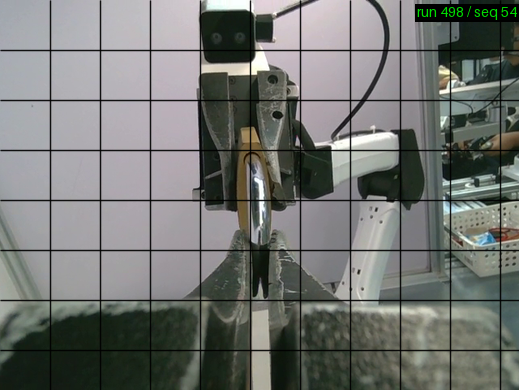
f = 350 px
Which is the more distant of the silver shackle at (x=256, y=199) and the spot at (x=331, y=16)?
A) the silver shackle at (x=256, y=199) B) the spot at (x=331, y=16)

B

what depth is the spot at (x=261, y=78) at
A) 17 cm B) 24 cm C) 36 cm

B

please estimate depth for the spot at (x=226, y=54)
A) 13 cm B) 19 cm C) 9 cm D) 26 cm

D

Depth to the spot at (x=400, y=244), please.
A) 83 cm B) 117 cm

A

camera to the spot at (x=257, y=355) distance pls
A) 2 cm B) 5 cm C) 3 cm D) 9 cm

D

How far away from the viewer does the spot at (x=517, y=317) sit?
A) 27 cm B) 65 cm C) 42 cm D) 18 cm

B

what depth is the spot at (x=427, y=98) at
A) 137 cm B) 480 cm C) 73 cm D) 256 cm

C

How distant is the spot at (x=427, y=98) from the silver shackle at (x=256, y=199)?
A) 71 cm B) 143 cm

A

